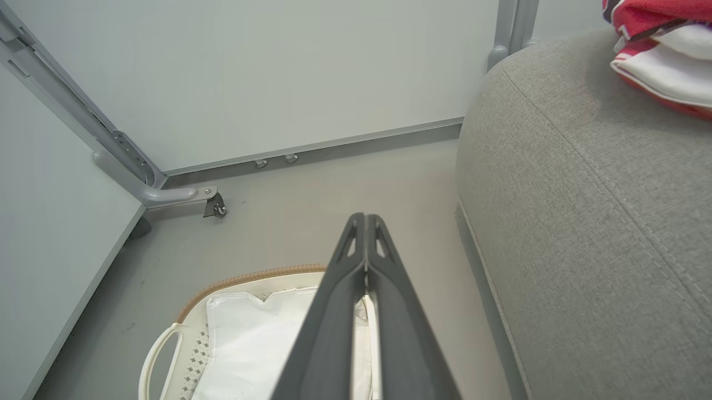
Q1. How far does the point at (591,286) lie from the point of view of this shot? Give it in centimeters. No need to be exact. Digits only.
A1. 18

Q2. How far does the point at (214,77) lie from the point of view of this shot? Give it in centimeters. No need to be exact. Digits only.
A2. 61

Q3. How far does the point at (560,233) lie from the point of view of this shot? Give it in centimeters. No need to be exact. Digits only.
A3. 21

